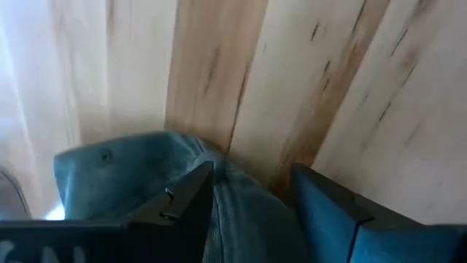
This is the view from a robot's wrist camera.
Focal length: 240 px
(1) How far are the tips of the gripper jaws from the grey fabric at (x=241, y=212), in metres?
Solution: 0.020 m
